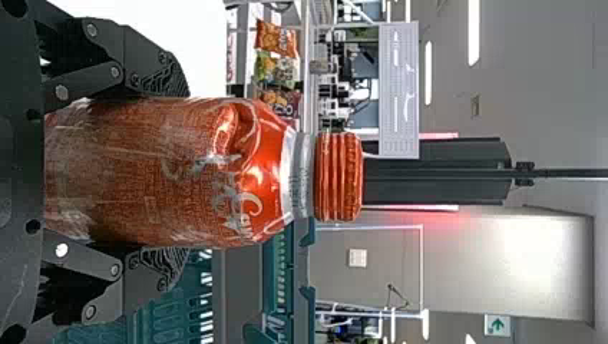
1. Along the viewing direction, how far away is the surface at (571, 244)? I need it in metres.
approx. 2.046 m
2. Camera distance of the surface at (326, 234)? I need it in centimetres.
approx. 231.2 cm
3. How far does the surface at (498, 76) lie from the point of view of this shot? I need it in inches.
approx. 129.2 in
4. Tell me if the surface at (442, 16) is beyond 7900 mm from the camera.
no
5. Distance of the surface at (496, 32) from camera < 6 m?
yes
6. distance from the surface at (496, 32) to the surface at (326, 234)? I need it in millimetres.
approx. 2964 mm
